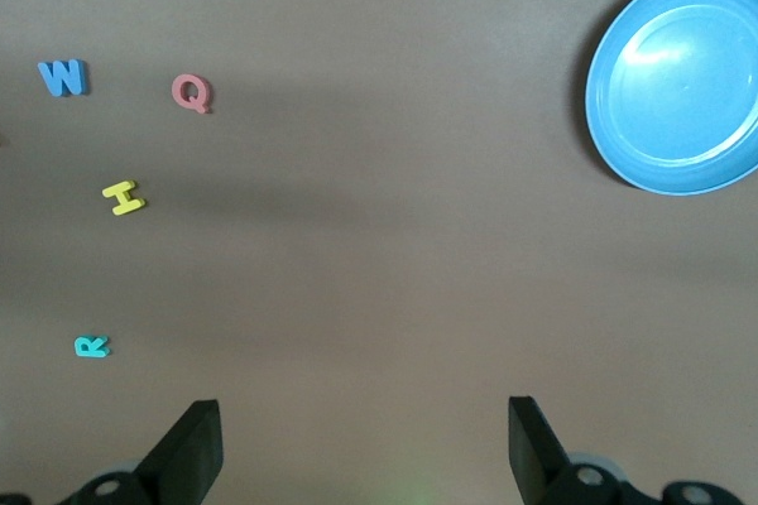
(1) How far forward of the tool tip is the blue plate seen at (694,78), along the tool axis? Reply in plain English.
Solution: Projected onto the approach axis, the distance from the fingertips to the blue plate seen at (694,78) comes to 0.298 meters.
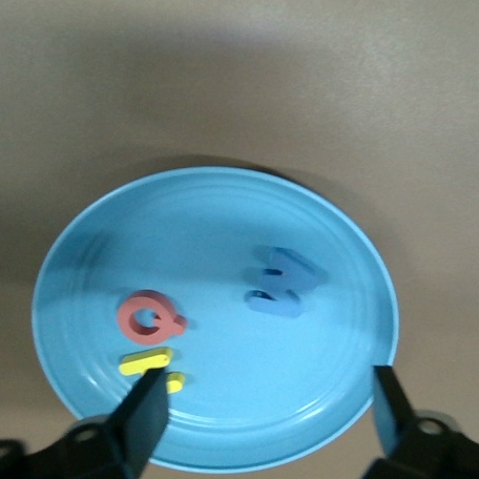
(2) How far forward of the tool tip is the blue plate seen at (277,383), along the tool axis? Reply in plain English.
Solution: Projected onto the approach axis, the distance from the fingertips to the blue plate seen at (277,383) comes to 0.090 meters.
